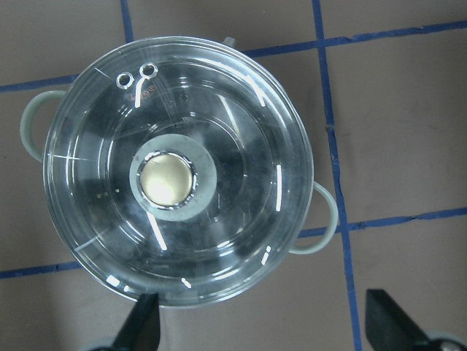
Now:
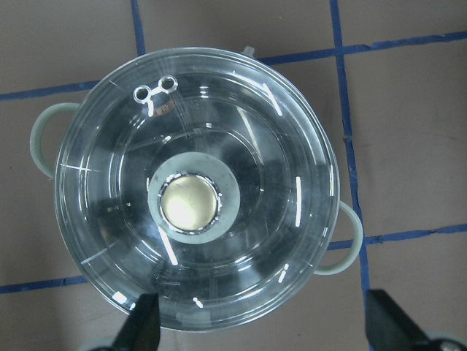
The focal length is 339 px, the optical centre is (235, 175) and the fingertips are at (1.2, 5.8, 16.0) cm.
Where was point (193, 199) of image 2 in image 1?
[170, 175]
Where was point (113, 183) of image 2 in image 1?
[101, 167]
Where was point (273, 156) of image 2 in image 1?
[254, 142]
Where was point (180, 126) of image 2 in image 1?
[166, 115]
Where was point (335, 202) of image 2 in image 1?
[309, 182]
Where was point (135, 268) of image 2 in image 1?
[125, 251]
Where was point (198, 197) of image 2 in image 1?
[175, 174]
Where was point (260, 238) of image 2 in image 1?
[244, 222]
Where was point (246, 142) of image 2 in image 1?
[229, 130]
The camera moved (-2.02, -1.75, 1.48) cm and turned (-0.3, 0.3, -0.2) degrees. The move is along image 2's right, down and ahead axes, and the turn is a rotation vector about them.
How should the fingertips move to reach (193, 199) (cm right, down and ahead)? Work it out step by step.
Same point in image 1: (170, 175)
Lens distortion: small
Corrected for the turn = (170, 175) rotated by (0.3, -0.3, 0.2) degrees = (168, 173)
Shift in y = 173 − 199 = -26 px
Pixels from centre = 173 − 175 = -2 px
Depth = (focal length × move down − pixels from centre × move ahead) / shift = (339 × (-1.75) − (-2) × 1.48) / (-26) = (-593.25 − (-2.96)) / (-26) = -590.29 / (-26) = 22.7 cm
Right of the camera = (x − centre x) × depth / focal length = (193 − 235) × 22.7 / 339 = -2.8 cm
Down from the camera = (y − centre y) × depth / focal length = (199 − 175) × 22.7 / 339 = 1.6 cm
From the fingertips = (right, down, depth) − fingertips = (-2.8, 1.6, 22.7) − (1.2, 5.8, 16.0) = (-4.0, -4.2, 6.7) cm
If I closed now, would that point be between the fingertips? no
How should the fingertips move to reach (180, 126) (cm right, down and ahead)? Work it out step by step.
Same point in image 1: (166, 115)
Lens distortion: small
Corrected for the turn = (166, 115) rotated by (0.3, -0.3, 0.2) degrees = (164, 113)
Shift in x = 164 − 180 = -16 px
Pixels from centre = 164 − 235 = -71 px
Depth = (focal length × move right − pixels from centre × move ahead) / shift = (339 × (-2.02) − (-71) × 1.48) / (-16) = (-684.78 − (-105.08)) / (-16) = -579.7 / (-16) = 36.2 cm
Right of the camera = (x − centre x) × depth / focal length = (180 − 235) × 36.2 / 339 = -5.9 cm
Down from the camera = (y − centre y) × depth / focal length = (126 − 175) × 36.2 / 339 = -5.2 cm
From the fingertips = (right, down, depth) − fingertips = (-5.9, -5.2, 36.2) − (1.2, 5.8, 16.0) = (-7.1, -11.0, 20.2) cm
If I closed now, would that point be between the fingertips? no
